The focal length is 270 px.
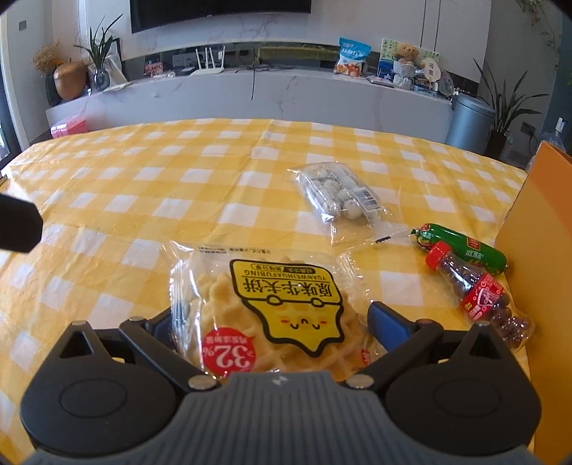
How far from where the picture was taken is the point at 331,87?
1241 mm

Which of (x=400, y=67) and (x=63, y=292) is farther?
(x=400, y=67)

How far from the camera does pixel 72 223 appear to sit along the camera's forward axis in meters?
0.228

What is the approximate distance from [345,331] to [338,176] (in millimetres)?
172

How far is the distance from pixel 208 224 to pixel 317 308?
145mm

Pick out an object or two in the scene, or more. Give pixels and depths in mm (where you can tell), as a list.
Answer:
- orange box (536, 250)
- green sausage (461, 246): 177 mm
- yellow label (275, 307): 112 mm

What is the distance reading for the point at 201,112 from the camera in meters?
1.415

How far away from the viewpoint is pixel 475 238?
8.79 inches

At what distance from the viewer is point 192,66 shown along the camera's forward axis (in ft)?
4.577

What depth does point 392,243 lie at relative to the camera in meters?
0.213

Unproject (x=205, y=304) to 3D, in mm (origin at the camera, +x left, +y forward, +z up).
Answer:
(33, 110, -26)

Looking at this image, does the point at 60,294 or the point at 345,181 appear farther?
the point at 345,181

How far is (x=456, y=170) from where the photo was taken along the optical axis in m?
0.324

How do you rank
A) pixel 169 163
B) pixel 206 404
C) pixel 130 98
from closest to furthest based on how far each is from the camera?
pixel 206 404 → pixel 169 163 → pixel 130 98

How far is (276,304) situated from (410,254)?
0.142 metres

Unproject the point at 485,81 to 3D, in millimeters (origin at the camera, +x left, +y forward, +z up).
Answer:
(-1308, 1120, 1045)

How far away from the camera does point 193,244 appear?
0.210 metres

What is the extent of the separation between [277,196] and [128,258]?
0.148m
